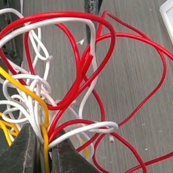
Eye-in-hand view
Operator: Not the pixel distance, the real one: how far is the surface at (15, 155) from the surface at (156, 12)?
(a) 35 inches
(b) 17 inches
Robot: (b)
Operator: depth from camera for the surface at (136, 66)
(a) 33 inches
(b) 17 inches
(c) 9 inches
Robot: (b)
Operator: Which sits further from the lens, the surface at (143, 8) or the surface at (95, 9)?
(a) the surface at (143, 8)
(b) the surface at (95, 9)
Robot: (a)
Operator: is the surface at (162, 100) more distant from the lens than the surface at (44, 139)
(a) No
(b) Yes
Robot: (b)
